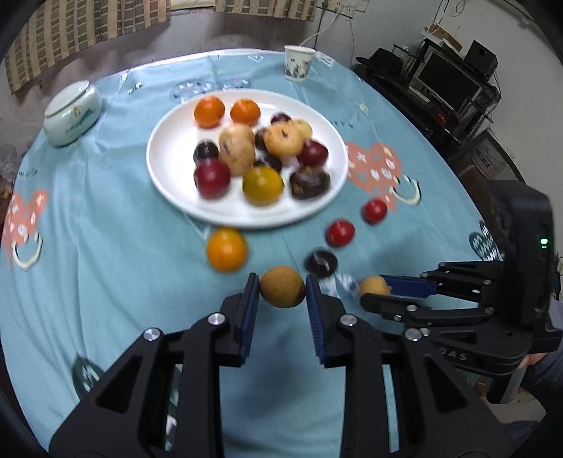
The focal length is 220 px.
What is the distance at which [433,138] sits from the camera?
31.79 inches

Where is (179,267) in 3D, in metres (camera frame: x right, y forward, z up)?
(-0.096, 0.187, -0.042)

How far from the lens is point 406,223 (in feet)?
0.897

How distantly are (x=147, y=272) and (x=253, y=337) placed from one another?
0.117 metres

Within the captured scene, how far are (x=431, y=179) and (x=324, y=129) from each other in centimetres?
23.4

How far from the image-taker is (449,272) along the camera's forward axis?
0.150 metres

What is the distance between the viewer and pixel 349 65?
1.068m

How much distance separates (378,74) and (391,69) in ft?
0.294

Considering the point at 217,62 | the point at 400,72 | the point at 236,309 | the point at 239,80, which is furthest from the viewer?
the point at 400,72

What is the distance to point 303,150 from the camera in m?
0.245

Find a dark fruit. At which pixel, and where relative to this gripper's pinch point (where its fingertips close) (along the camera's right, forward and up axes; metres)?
(321, 262), offset (0.038, 0.070, -0.003)

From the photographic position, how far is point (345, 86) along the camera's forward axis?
0.449 m

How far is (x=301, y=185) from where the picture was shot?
0.740ft

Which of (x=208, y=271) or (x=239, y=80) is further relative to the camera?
(x=239, y=80)

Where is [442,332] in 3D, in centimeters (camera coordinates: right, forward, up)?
(10.0, 9.3, -6.8)

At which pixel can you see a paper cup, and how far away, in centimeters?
(298, 63), 38.5 centimeters

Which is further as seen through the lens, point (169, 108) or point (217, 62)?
point (217, 62)

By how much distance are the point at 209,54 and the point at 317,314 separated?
0.650 metres

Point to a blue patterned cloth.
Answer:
(88, 218)

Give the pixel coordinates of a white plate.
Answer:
(169, 155)

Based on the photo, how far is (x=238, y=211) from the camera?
22.0 centimetres

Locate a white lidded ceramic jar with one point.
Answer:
[72,113]

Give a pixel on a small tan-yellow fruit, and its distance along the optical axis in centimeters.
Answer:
[282, 287], 11.6 centimeters
